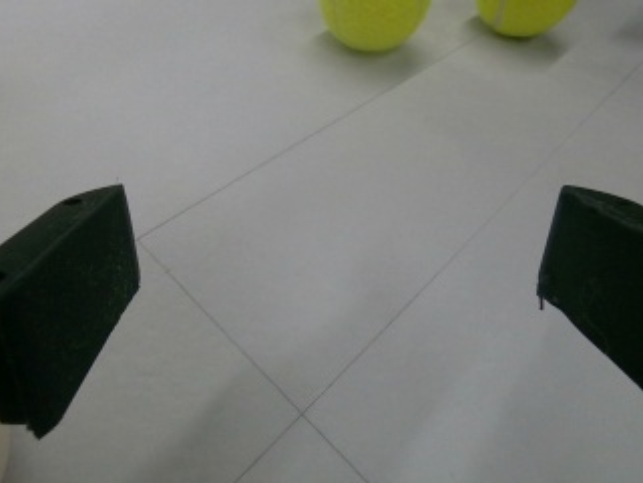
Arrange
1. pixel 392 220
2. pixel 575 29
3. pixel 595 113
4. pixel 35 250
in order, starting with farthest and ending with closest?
1. pixel 575 29
2. pixel 595 113
3. pixel 392 220
4. pixel 35 250

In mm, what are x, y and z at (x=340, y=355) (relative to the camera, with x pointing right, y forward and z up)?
(6, 145, -38)

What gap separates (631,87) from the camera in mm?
282

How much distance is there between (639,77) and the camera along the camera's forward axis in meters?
0.292

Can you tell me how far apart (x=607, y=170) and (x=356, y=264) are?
0.499 ft

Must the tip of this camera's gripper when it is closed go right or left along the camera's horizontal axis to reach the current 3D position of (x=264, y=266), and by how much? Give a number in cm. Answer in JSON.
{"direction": "left", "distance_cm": 2.4}

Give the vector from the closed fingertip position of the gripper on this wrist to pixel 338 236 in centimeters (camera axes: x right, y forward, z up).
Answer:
(0.5, 6.9, -0.3)

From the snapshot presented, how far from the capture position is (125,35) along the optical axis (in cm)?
25.3

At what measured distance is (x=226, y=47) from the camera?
25.8cm

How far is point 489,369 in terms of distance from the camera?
149 mm

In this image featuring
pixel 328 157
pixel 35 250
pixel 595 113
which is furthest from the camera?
pixel 595 113

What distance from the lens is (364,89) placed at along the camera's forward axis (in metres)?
0.246

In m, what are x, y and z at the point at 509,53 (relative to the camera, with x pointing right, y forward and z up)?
(0.125, 0.292, 0.125)

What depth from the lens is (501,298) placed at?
0.549 ft

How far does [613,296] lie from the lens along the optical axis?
0.076m

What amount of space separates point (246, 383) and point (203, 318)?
0.089 feet

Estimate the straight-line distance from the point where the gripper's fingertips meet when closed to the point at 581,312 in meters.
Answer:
0.056

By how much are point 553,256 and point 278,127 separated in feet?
0.511

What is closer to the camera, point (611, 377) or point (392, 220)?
point (611, 377)

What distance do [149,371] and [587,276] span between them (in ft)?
0.393

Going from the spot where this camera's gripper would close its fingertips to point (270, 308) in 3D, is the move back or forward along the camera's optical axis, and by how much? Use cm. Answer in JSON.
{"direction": "forward", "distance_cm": 4.5}

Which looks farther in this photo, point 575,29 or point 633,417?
point 575,29

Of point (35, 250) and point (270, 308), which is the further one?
point (270, 308)

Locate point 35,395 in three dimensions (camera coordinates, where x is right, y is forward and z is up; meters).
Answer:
(-0.043, 0.064, -0.023)

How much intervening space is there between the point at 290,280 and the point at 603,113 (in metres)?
0.222

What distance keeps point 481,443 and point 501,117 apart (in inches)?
7.07

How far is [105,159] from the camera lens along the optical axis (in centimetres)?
18.8
